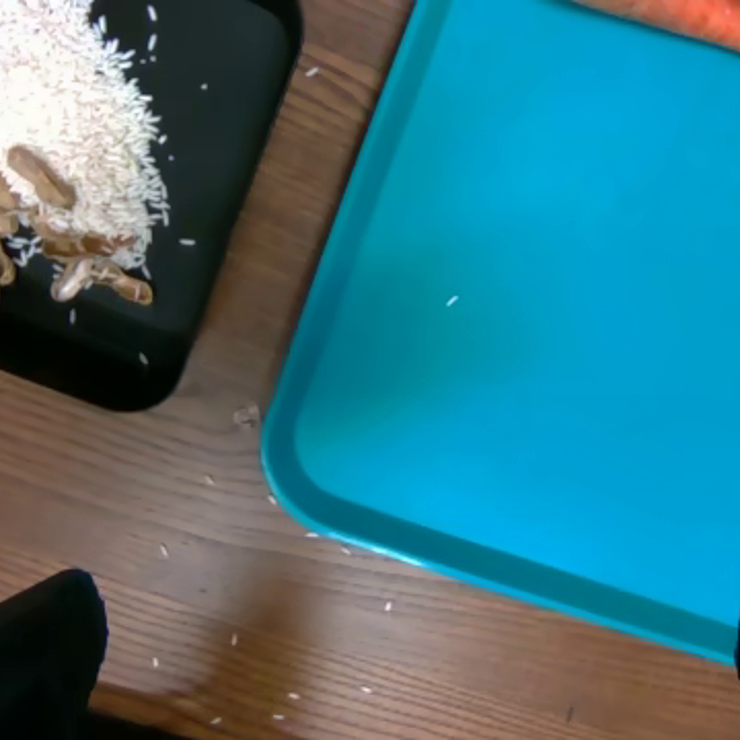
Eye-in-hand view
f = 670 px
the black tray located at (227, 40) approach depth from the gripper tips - 23.8 cm
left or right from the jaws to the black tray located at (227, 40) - Left
